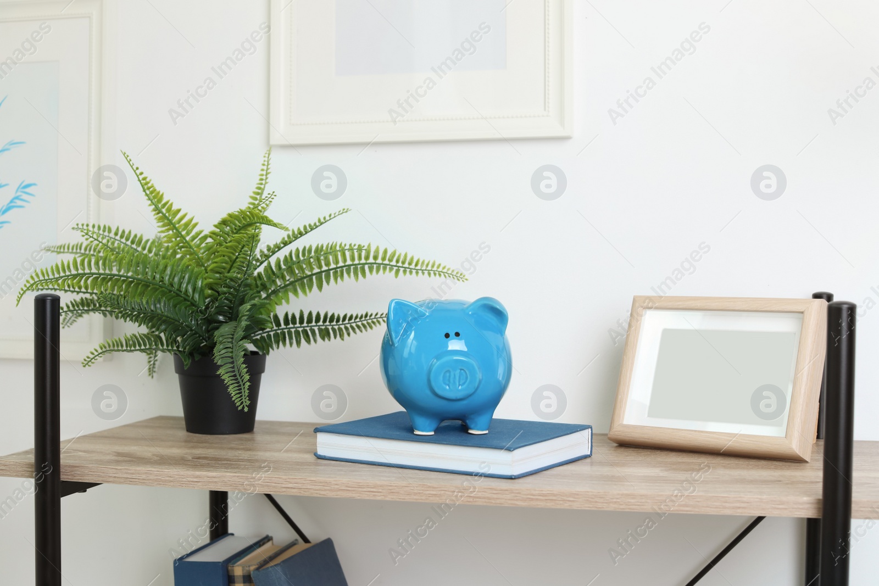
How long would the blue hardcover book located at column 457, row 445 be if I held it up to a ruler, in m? It comes to about 0.246 meters.
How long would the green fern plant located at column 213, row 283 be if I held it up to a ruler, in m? It comes to about 0.452 meters.
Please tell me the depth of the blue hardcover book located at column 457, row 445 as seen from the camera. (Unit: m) The camera is 0.820 meters from the blue hardcover book located at column 457, row 445.
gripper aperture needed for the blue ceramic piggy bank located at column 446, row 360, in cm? Roughly 11.8 centimeters.
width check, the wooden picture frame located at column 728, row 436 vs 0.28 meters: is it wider nope
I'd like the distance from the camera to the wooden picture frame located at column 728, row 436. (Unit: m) 0.883 meters, roughly.
